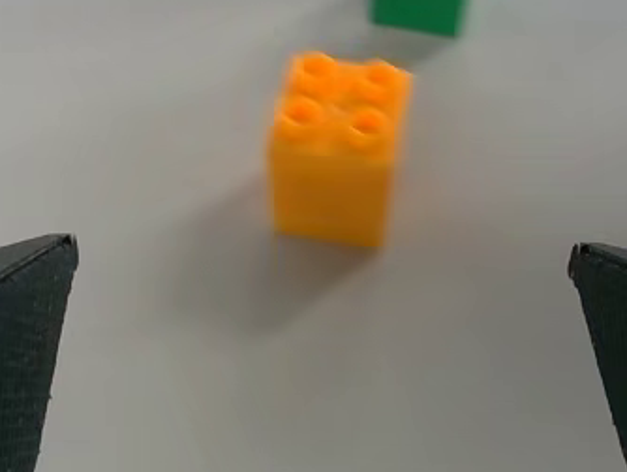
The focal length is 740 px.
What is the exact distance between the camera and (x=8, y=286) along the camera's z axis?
76 mm

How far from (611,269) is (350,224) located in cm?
11.4

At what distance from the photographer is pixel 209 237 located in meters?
0.206

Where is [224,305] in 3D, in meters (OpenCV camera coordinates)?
(-0.023, 0.018, 0.193)

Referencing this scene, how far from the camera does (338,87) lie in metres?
0.194

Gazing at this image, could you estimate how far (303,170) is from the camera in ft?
0.635

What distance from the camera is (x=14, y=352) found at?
0.248 feet

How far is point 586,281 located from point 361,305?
9.6 cm

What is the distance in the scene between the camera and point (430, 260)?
7.71 inches

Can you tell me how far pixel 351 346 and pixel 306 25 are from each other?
123 millimetres

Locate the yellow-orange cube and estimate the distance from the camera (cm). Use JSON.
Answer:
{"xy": [336, 143], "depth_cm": 18.8}

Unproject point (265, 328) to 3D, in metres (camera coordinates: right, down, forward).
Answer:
(-0.012, 0.023, 0.189)

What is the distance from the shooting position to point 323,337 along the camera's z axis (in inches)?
7.35

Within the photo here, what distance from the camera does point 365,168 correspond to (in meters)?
0.189
